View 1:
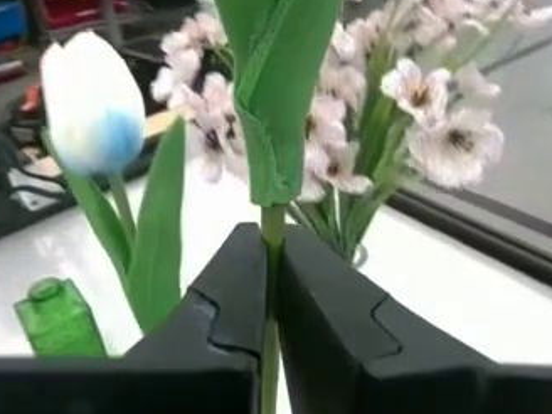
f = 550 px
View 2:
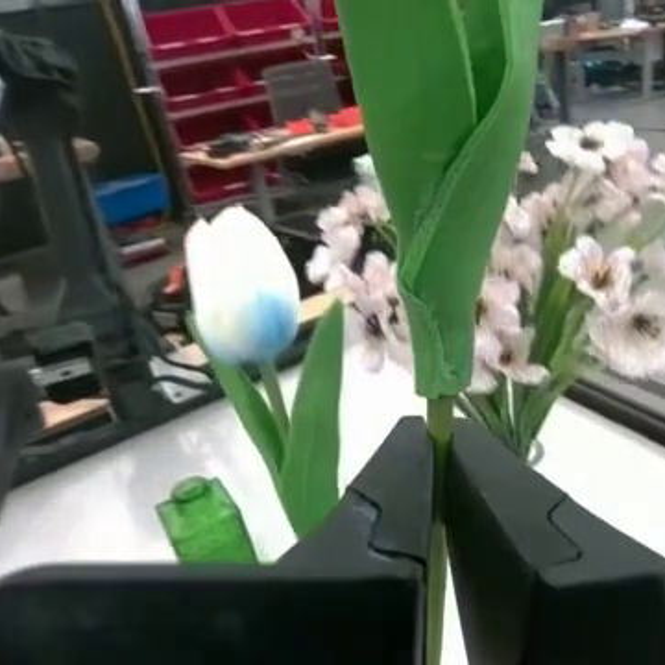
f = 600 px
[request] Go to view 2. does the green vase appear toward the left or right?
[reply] left
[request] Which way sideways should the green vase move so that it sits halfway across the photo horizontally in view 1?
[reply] right
